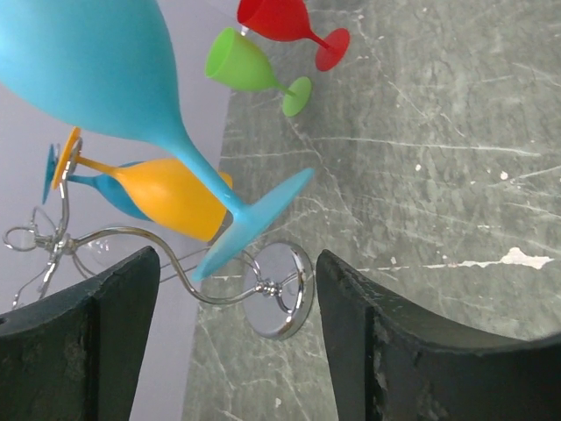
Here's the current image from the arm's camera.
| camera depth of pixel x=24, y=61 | 134 mm. |
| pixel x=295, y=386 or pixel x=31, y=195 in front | Pixel x=295, y=386. |
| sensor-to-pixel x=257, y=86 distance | 620 mm. |
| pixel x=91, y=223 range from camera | 662 mm. |
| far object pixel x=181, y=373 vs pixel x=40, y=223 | Pixel x=181, y=373. |
